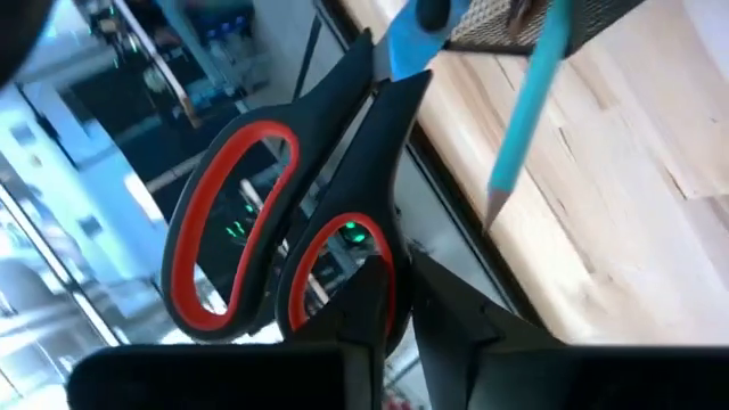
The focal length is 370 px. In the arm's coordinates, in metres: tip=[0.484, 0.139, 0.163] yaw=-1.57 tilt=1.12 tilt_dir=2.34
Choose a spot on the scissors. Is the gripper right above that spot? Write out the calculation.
Scissors: at (383, 66)
Where the gripper would land: (700, 74)
Error right in the picture ≈ -0.046 m
Error up in the picture ≈ 0.033 m
Picture right, in the arm's axes = (cos(yaw), sin(yaw)) = (cos(-1.57), sin(-1.57)) = (0.001, -1.000)
Picture up, in the arm's axes = (-sin(yaw), cos(yaw)) = (1.000, 0.001)
Move = error right × picture right + error up × picture up = -0.046 × (0.001, -1.000) + 0.033 × (1.000, 0.001) = (0.033, 0.046) m
Target = tip + move = (0.484, 0.139) + (0.033, 0.046) = (0.517, 0.185) m
Distance to move = √(0.033² + 0.046²) = 0.057 m
Lined up (within 0.02 m)? 0.057 ≥ 0.02, so no
